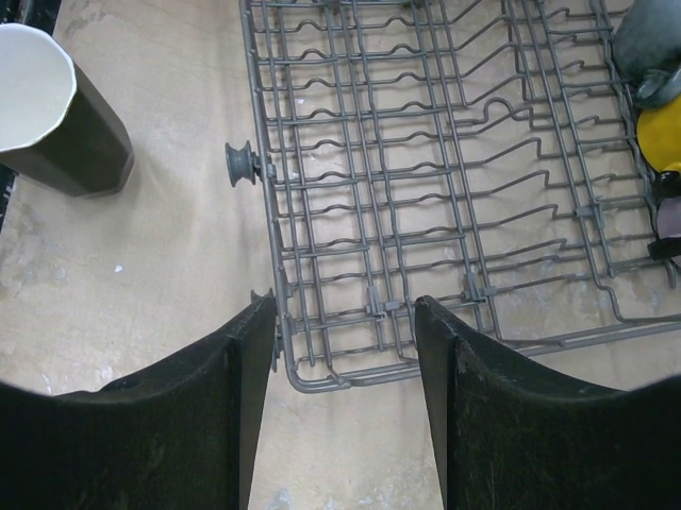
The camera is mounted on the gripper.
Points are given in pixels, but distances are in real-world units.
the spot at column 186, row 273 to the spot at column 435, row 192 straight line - 9 inches
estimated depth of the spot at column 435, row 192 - 14 inches
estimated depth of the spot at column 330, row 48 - 15 inches
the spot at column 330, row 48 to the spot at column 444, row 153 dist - 6 inches
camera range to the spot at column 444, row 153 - 15 inches
